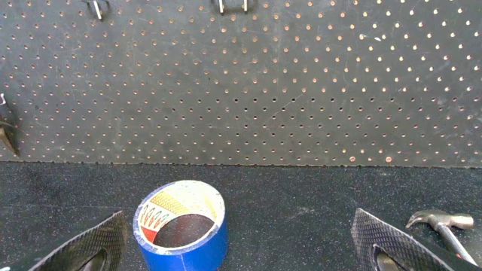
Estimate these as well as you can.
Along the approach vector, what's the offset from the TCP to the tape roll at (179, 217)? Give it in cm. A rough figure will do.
14

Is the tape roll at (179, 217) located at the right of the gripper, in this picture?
no

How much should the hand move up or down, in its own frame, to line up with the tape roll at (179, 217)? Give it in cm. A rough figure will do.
down 15

